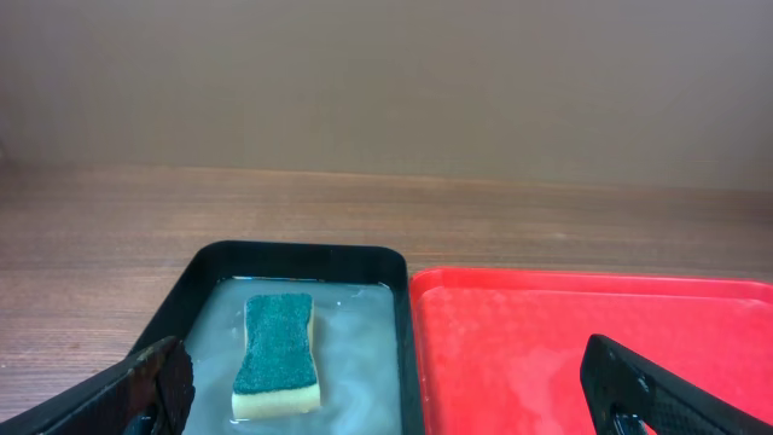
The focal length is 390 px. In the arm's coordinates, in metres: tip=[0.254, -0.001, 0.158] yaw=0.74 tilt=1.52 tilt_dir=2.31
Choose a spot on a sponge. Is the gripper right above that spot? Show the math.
Sponge: pixel (278, 382)
Where the gripper would land: below the image
Gap right in the image ≈ -0.060 m
Gap up in the image ≈ 0.101 m
Image right, in the arm's axes = (cos(yaw), sin(yaw)) = (cos(0.74), sin(0.74)) = (0.738, 0.674)
Image up, in the arm's axes = (-sin(yaw), cos(yaw)) = (-0.674, 0.738)
Move = gap right · image right + gap up · image up = -0.060 · (0.738, 0.674) + 0.101 · (-0.674, 0.738) = (-0.112, 0.034) m
Goal = tip + move = (0.254, -0.001) + (-0.112, 0.034) = (0.142, 0.033) m
Distance to move = √((-0.112)² + 0.034²) = 0.117 m
Lined up (within 0.02 m)? 0.117 ≥ 0.02, so no
